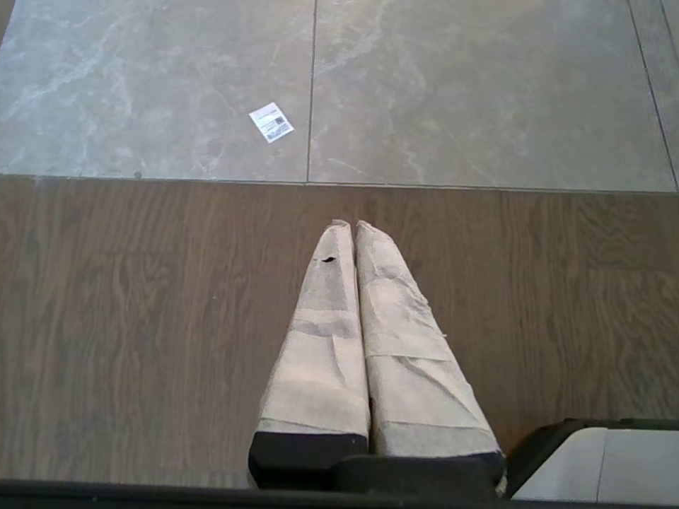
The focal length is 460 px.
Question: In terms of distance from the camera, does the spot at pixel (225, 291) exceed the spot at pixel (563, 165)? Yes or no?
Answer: No.

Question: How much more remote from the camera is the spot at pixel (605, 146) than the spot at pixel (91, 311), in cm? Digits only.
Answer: 15.5

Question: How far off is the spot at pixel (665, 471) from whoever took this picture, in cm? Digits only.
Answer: 41.6

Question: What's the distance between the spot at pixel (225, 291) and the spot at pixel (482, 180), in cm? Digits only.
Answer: 46.9

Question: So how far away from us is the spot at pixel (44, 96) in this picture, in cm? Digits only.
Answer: 82.1

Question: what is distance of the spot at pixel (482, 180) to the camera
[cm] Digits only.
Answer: 80.3

